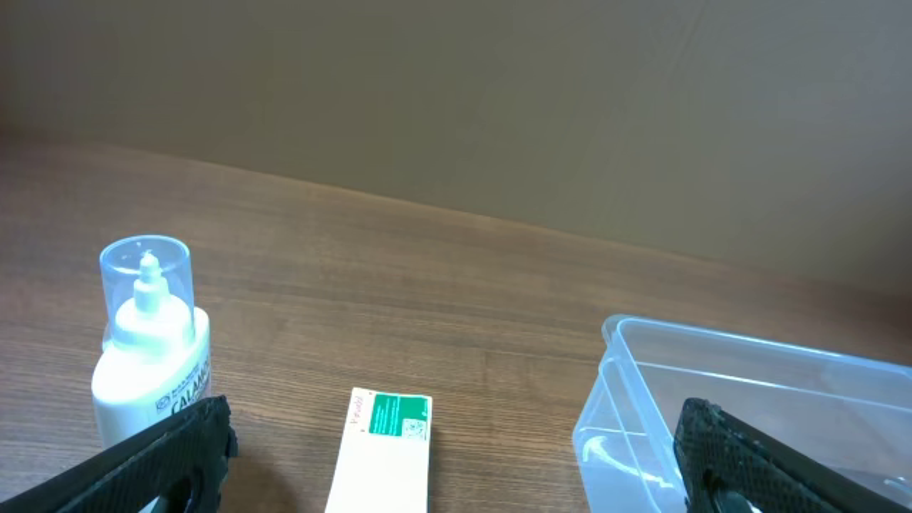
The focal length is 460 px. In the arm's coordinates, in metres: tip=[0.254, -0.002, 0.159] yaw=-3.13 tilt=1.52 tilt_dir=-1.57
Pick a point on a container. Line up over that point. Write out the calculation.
Container: pixel (824, 399)
Spot straight below the gripper: below the image
Error right in the image ~ 0.292 m
Error up in the image ~ 0.167 m
Image right, in the arm's axes = (cos(yaw), sin(yaw)) = (cos(-3.13), sin(-3.13)) = (-1.000, -0.012)
Image up, in the arm's axes = (-sin(yaw), cos(yaw)) = (0.012, -1.000)
Move = error right * image right + error up * image up = 0.292 * (-1.000, -0.012) + 0.167 * (0.012, -1.000) = (-0.290, -0.171) m
Goal = tip + move = (0.254, -0.002) + (-0.290, -0.171) = (-0.036, -0.173) m
Distance to move = sqrt((-0.290)**2 + (-0.171)**2) = 0.337 m
Lined up to begin with (within 0.02 m)? 0.337 >= 0.02, so no
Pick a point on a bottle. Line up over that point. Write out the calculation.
Bottle: pixel (150, 378)
Spot straight below the gripper: below the image
Error right in the image ~ -0.107 m
Error up in the image ~ 0.071 m
Image right, in the arm's axes = (cos(yaw), sin(yaw)) = (cos(-3.13), sin(-3.13)) = (-1.000, -0.012)
Image up, in the arm's axes = (-sin(yaw), cos(yaw)) = (0.012, -1.000)
Move = error right * image right + error up * image up = -0.107 * (-1.000, -0.012) + 0.071 * (0.012, -1.000) = (0.108, -0.070) m
Goal = tip + move = (0.254, -0.002) + (0.108, -0.070) = (0.362, -0.072) m
Distance to move = sqrt(0.108**2 + (-0.070)**2) = 0.129 m
Lined up to begin with (within 0.02 m)? 0.129 >= 0.02, so no
